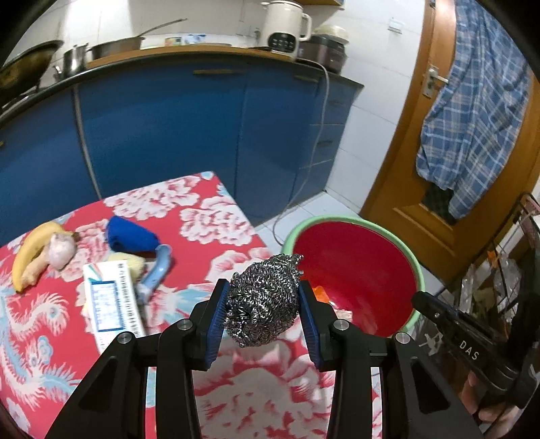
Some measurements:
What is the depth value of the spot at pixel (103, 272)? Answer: around 6 in
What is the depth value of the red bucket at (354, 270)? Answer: around 17 in
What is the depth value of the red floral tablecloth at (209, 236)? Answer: around 11 in
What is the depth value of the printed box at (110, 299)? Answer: around 6 in
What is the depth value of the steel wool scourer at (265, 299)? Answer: around 4 in
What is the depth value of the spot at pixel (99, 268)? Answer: around 6 in
